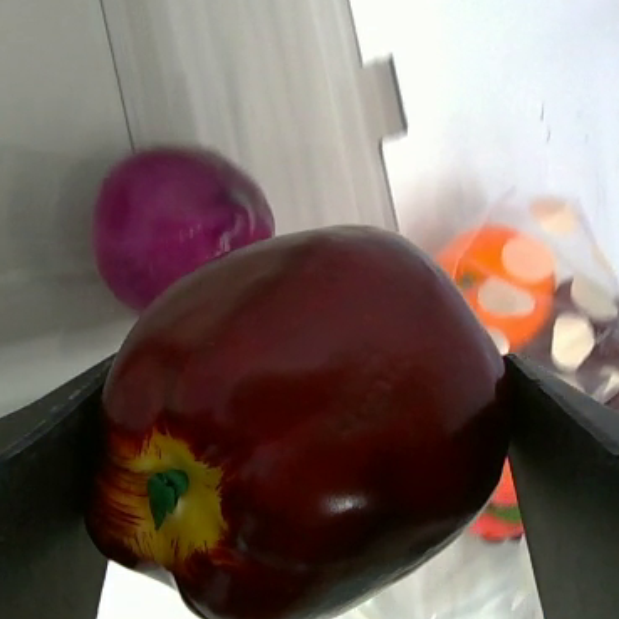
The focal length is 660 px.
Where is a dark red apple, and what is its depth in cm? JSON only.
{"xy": [304, 420], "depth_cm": 9.4}
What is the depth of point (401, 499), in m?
0.10
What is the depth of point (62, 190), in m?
0.28
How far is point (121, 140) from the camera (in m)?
0.30
